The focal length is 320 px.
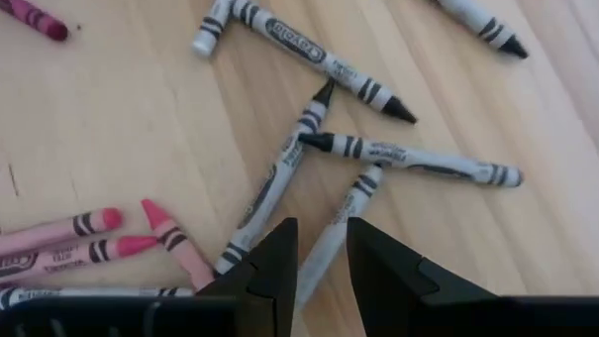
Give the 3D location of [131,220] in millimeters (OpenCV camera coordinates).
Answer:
(-68, 21, 128)

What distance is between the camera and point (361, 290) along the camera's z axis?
3.54 inches

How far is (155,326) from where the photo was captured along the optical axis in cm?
3.5

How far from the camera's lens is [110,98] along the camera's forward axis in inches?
5.35

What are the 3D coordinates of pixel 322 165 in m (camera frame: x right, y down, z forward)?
(0.009, -0.001, 0.134)

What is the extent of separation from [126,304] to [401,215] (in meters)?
0.12

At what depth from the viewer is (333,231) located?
12.7 centimetres

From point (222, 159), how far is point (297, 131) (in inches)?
1.31

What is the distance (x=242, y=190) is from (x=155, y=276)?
1.83 inches

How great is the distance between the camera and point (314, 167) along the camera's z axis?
0.13 metres

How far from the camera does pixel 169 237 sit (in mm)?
124

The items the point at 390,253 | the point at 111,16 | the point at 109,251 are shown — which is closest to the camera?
the point at 390,253

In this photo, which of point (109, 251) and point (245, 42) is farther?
point (245, 42)

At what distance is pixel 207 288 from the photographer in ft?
0.20

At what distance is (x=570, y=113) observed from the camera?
142 millimetres

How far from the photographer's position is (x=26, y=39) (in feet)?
0.45

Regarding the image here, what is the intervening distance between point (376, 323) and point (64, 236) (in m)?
0.12

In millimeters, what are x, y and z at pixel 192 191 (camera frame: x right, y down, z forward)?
(-44, 10, 131)

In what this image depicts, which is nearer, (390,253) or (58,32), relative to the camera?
(390,253)

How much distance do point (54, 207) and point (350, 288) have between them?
0.12 m

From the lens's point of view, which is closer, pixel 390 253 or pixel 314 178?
pixel 390 253

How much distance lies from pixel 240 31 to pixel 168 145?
5.9cm

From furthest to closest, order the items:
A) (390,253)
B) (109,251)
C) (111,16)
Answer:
(111,16) > (109,251) > (390,253)
